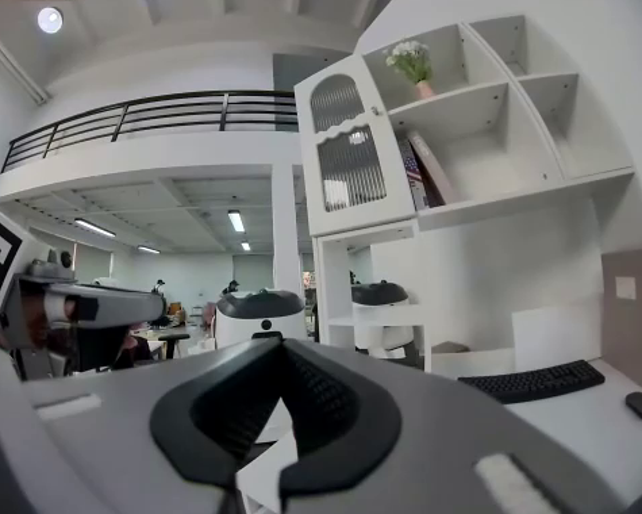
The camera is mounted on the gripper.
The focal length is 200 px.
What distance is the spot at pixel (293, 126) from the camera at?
229.4 cm or so.
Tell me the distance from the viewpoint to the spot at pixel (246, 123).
209.1 cm.
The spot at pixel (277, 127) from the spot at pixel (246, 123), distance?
~39.6 cm
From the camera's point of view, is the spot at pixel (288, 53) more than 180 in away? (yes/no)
No.
